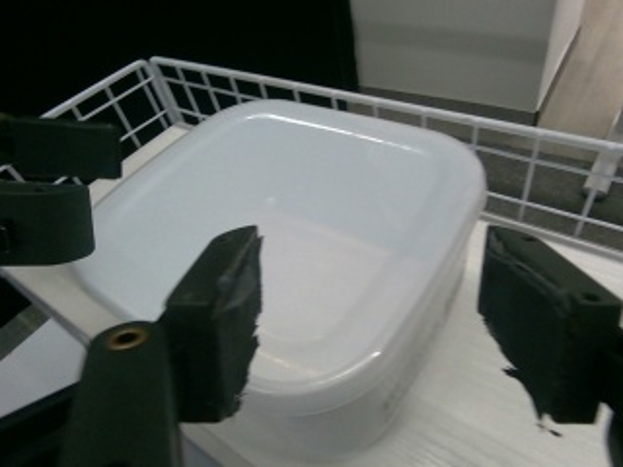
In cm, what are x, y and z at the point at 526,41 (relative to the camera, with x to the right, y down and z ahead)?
(75.0, -66.9, 142.6)

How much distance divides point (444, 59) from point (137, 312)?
1.766 m

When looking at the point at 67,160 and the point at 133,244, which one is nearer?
the point at 133,244

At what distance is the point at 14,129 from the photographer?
0.169 m

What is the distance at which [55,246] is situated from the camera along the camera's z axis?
4.74 inches

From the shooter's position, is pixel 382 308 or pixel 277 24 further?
pixel 277 24

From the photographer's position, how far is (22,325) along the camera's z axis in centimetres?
126.8

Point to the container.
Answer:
(314, 213)

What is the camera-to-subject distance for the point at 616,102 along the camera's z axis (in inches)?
61.85

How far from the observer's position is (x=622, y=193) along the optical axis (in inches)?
52.41

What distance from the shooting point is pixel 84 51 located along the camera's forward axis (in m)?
1.053

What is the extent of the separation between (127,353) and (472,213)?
0.351 ft

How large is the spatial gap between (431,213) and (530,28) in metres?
1.600

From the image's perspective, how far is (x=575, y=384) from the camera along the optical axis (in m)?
0.070

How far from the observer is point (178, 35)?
1184 millimetres

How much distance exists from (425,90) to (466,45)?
10.28 inches

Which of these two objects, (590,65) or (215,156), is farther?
(590,65)

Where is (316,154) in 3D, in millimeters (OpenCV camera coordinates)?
(2, -31, 167)
